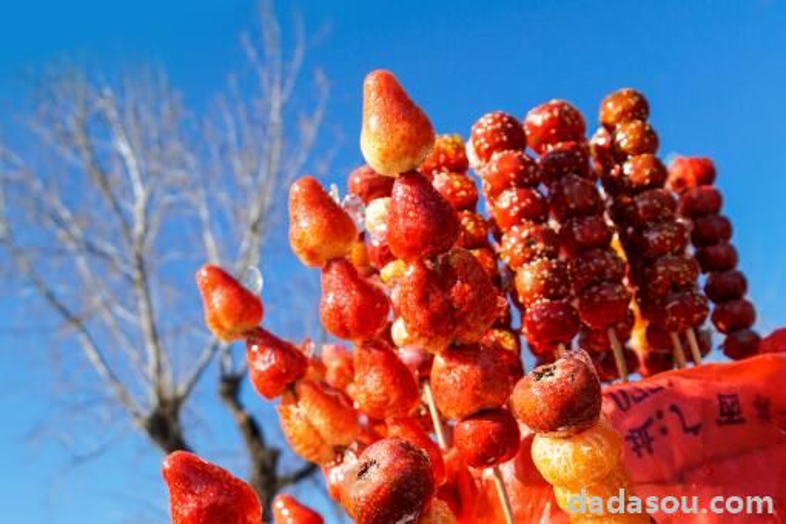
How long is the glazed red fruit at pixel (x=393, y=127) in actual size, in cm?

4.6 centimetres

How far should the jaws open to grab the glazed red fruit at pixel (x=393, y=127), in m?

0.030 metres

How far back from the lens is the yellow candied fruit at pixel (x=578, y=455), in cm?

46.5 centimetres

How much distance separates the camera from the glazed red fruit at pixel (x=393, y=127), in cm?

53.6 centimetres

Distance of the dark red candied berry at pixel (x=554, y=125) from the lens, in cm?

68.8 centimetres

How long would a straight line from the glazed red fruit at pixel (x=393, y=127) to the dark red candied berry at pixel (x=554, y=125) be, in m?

0.177 metres

